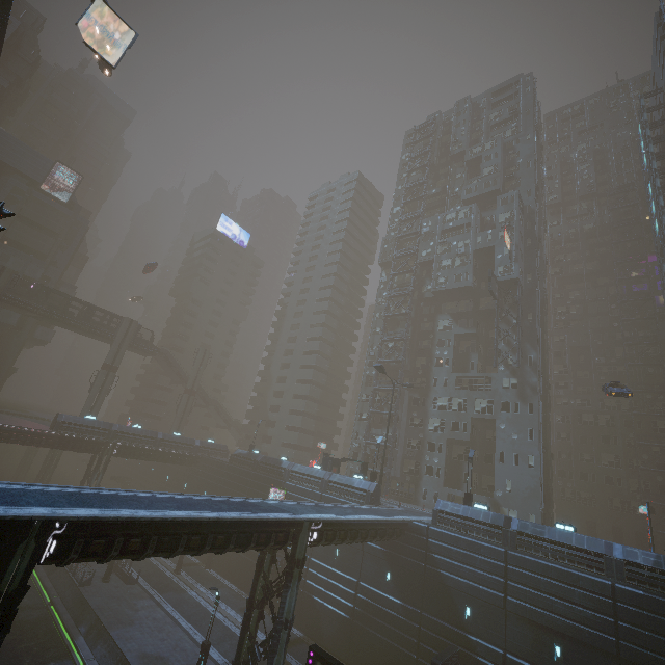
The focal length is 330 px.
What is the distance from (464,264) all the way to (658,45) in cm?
3975

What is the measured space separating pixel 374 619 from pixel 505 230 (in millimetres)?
45260

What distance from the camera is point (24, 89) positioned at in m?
78.4

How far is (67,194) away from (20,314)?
25964 mm

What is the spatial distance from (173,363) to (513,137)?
7231 centimetres

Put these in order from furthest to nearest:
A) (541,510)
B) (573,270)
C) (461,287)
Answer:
(573,270) → (461,287) → (541,510)

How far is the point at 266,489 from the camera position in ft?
133

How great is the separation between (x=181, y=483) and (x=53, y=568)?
1862 cm

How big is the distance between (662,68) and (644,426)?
5105 centimetres

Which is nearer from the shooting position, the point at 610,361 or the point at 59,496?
the point at 59,496

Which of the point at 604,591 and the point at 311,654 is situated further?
the point at 604,591

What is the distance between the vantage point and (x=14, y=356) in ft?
178

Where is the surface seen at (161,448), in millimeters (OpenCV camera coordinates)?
(-24113, 16344, 46906)

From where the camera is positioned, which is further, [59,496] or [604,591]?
[604,591]

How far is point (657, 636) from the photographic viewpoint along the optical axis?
61.5 feet

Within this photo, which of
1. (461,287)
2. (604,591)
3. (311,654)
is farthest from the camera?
(461,287)

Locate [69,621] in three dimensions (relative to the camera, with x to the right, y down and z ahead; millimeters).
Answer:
(-20770, 22819, 26219)

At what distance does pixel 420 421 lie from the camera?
4725 cm

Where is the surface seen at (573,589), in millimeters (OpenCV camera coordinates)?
(15509, 16581, 21438)

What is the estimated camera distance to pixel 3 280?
43656 millimetres

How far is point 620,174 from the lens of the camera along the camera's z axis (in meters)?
66.2

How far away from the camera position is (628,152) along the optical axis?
221ft

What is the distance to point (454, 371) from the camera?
4812 cm
